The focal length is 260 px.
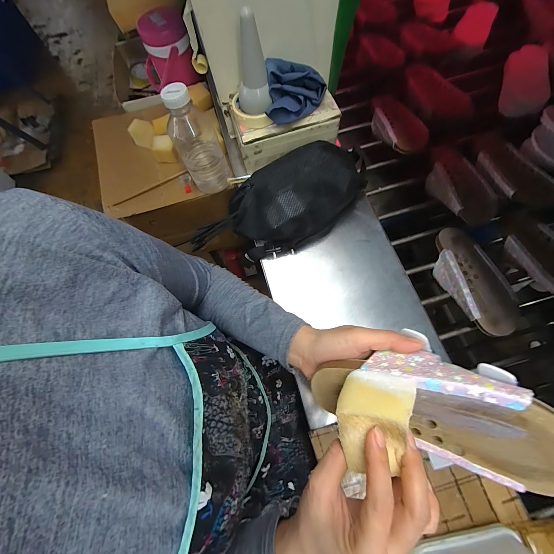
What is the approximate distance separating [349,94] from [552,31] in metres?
0.587

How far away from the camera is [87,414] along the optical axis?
14.9 cm

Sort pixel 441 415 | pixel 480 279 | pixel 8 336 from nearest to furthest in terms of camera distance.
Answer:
pixel 8 336 < pixel 441 415 < pixel 480 279

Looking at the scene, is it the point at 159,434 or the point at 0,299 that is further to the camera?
the point at 159,434

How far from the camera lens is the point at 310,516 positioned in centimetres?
20.3

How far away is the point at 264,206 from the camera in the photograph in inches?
18.08

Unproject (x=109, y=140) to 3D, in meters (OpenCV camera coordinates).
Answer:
(-0.439, -0.359, 0.692)

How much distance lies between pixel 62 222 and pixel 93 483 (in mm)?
151

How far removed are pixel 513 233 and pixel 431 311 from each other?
304 millimetres

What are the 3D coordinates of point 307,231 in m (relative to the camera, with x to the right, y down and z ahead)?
(0.055, -0.081, 0.469)

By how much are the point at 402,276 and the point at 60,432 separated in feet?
1.528

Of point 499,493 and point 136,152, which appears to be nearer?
point 499,493

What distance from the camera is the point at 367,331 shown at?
0.818ft

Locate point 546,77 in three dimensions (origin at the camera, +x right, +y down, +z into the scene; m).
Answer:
(0.647, -0.478, 0.632)

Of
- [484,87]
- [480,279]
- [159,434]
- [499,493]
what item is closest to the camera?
[159,434]

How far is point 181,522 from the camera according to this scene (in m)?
0.181

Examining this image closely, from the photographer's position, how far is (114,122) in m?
0.713

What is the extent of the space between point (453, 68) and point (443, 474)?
0.954 metres

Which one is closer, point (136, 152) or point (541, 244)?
point (541, 244)

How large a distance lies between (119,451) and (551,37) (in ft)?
4.108

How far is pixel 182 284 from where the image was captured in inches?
11.51

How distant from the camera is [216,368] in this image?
233 mm

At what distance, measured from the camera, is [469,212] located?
53.1 centimetres
